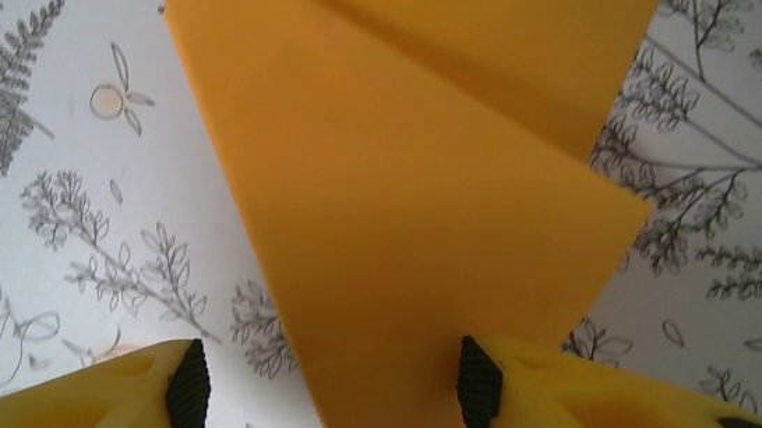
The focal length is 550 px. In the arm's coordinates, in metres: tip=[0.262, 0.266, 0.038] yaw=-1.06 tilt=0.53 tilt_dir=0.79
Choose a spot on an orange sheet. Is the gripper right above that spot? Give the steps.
Orange sheet: at (412, 6)
Going straight down, the gripper lands at: (347, 336)
Error right in the image: about 0.015 m
Error up in the image: about 0.067 m
Image right, in the arm's axes = (cos(yaw), sin(yaw)) = (cos(-1.06), sin(-1.06)) = (0.489, -0.872)
Image up, in the arm's axes = (-sin(yaw), cos(yaw)) = (0.872, 0.489)
Move = error right * image right + error up * image up = 0.015 * (0.489, -0.872) + 0.067 * (0.872, 0.489) = (0.066, 0.020) m
Goal = tip + move = (0.262, 0.266) + (0.066, 0.020) = (0.328, 0.286) m
Length of the move = sqrt(0.066^2 + 0.020^2) = 0.069 m
Lined up (within 0.02 m)? 0.069 >= 0.02, so no
